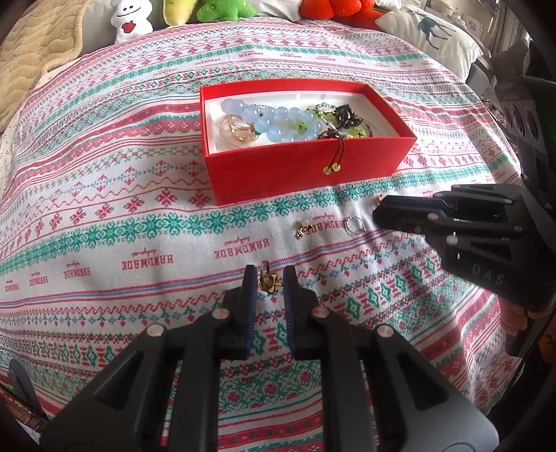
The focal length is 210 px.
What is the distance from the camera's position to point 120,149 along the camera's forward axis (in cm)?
16.4

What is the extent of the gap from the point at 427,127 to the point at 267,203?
0.302 metres

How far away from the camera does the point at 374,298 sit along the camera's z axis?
0.134m

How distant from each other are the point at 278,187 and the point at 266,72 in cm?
18.1

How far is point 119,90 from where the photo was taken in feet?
0.660

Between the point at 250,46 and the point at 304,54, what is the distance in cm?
9.8

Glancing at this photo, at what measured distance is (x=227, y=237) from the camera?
0.155 m

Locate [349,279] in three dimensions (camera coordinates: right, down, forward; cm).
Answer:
(5.9, 4.4, 14.6)

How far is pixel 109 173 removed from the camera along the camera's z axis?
0.151m

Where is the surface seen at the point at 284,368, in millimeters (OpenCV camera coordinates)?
(9, 88, 105)

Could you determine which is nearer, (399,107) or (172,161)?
(172,161)

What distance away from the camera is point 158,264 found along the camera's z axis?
0.428 feet

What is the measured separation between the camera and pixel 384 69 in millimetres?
322

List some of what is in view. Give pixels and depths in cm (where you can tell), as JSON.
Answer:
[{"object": "silver ring", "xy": [354, 224]}, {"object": "red box", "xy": [306, 170], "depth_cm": 15.5}, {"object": "pale blue bead bracelet", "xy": [274, 121]}, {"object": "small gold earring", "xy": [266, 281], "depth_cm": 13.1}]

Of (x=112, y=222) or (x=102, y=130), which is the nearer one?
(x=112, y=222)

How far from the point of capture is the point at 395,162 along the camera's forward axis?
0.571 feet

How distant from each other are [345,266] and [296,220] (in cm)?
5.2

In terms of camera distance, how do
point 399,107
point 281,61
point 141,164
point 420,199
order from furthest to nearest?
point 281,61, point 399,107, point 141,164, point 420,199
